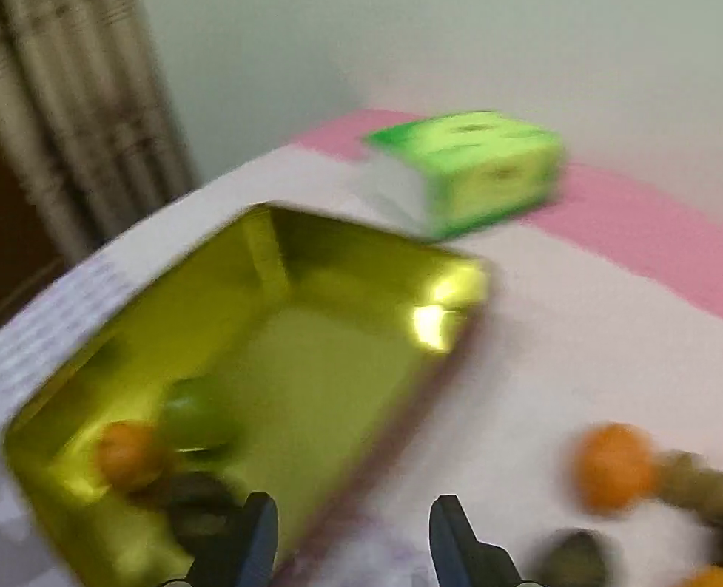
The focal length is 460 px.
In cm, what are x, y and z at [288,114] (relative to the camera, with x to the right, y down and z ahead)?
(-12.3, -31.6, 74.6)

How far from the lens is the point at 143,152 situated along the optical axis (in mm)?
1033

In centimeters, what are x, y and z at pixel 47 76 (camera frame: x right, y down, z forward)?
(-68.3, -53.8, 76.6)

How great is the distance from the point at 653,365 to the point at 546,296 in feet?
0.276

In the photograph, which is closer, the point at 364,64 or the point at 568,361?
the point at 568,361

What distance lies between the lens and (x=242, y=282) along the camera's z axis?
316 millimetres

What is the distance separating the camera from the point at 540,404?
8.71 inches

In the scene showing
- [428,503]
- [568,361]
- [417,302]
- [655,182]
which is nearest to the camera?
[428,503]

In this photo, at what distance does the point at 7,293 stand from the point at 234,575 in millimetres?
1362

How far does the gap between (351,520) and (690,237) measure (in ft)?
1.192

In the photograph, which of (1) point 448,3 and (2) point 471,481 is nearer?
(2) point 471,481

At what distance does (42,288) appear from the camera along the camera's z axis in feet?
3.601

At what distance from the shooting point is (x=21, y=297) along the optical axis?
1050 mm

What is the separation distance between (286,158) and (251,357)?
0.301 m

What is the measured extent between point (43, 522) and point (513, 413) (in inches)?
9.11

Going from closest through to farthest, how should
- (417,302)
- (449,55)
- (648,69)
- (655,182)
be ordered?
(417,302), (648,69), (655,182), (449,55)

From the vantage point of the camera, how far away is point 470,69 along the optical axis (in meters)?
0.467

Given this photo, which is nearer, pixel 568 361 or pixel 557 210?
pixel 568 361

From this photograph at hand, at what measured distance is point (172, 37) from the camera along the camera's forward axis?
847mm

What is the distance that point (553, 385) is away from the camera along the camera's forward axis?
0.229 meters

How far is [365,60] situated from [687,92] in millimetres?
403

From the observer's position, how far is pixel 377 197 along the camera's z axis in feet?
1.288

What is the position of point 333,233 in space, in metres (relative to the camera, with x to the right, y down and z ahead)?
(-0.018, -0.039, 0.295)
